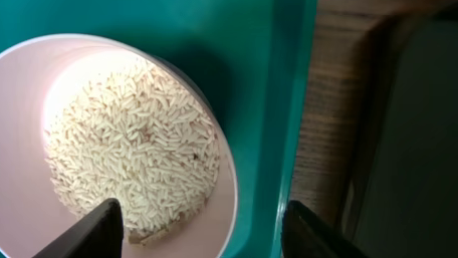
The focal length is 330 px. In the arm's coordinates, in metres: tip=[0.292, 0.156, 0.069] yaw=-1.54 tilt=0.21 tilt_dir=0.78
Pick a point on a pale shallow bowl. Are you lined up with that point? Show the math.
Pale shallow bowl: pixel (26, 83)
Spot straight below the gripper: (218, 140)
Gap right in the image: about -0.085 m
Gap up in the image: about 0.026 m
Image right, in the arm's axes = (cos(yaw), sin(yaw)) = (cos(-1.54), sin(-1.54)) = (0.031, -1.000)
Image up, in the arm's axes = (-sin(yaw), cos(yaw)) = (1.000, 0.031)
Move = gap right * image right + gap up * image up = -0.085 * (0.031, -1.000) + 0.026 * (1.000, 0.031) = (0.023, 0.086) m
Goal = tip + move = (0.292, 0.156) + (0.023, 0.086) = (0.315, 0.242) m
Length of the move = sqrt(0.023^2 + 0.086^2) = 0.089 m
Lined up (within 0.02 m)? 0.089 >= 0.02, so no
